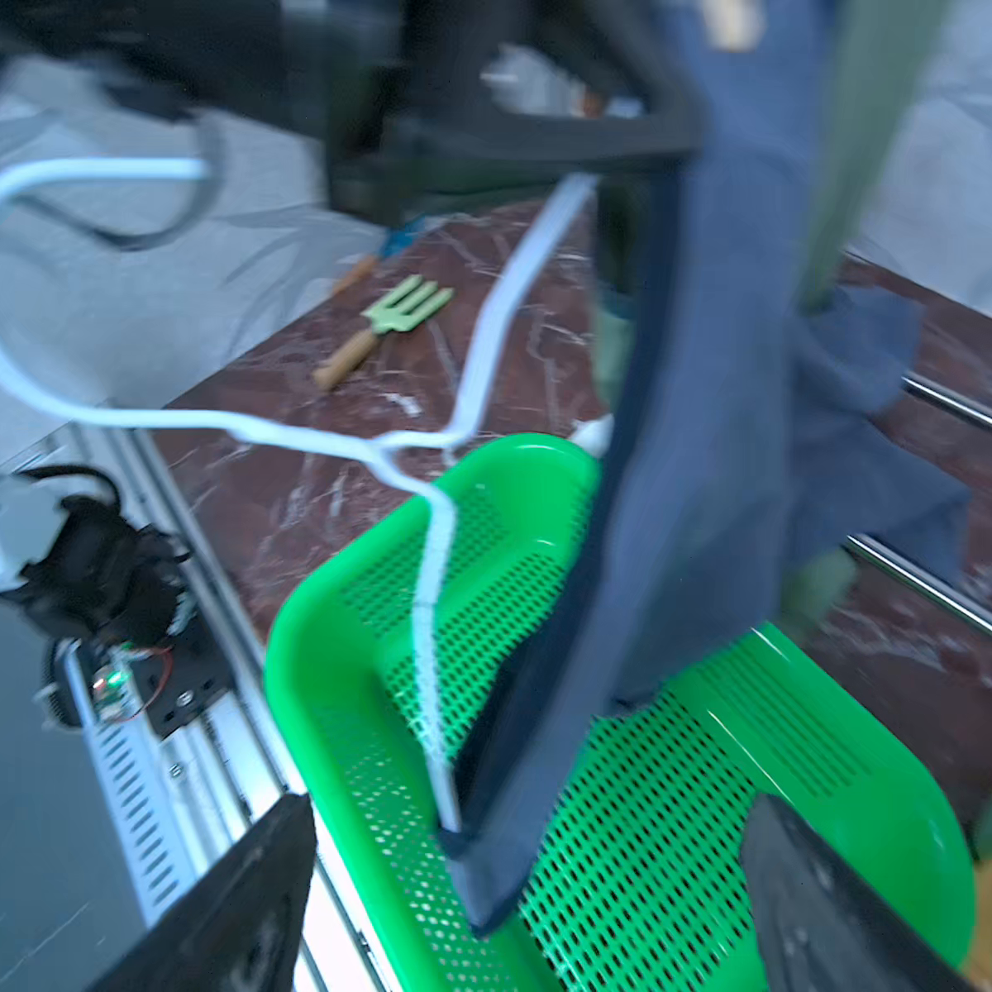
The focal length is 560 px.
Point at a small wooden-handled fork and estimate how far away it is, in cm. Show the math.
Location: (408, 304)
Opposite edges: (312, 377), (436, 283)
Apparent size = √((436 - 312)² + (377 - 283)²) = 156 px
Physical size ≈ 18.6 cm
Depth = focal length × physical size / apparent size = 560 × 18.6 / 156 = 66.8 cm
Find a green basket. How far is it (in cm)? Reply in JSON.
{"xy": [635, 903], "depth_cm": 35.1}
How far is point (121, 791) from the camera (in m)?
0.44
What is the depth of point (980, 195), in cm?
51.8
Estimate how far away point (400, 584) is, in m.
0.43
